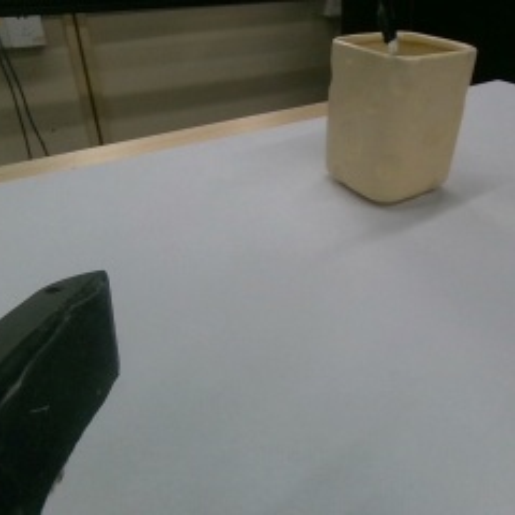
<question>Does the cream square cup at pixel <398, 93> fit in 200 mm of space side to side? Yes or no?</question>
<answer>yes</answer>
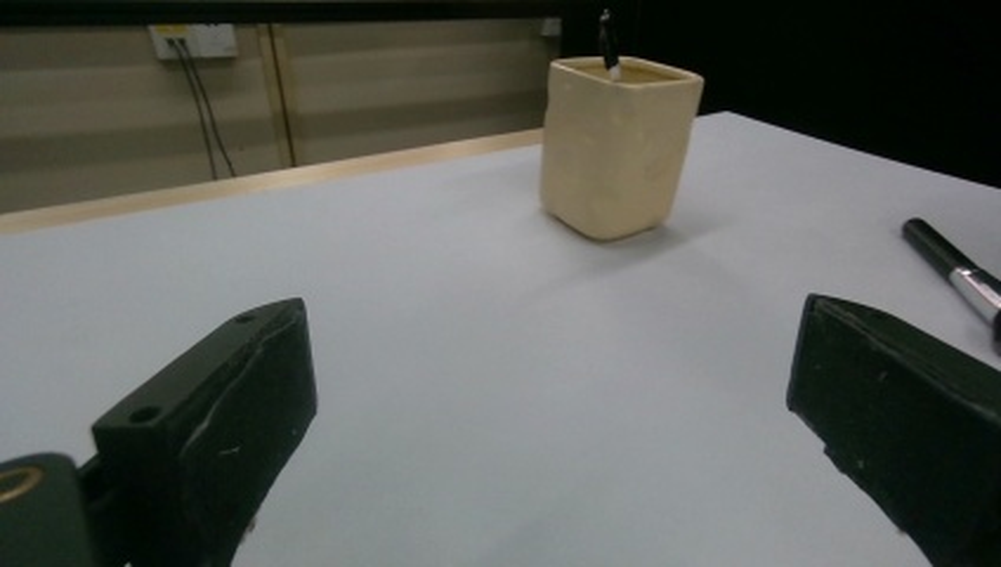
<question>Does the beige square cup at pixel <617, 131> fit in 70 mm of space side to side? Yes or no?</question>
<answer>no</answer>
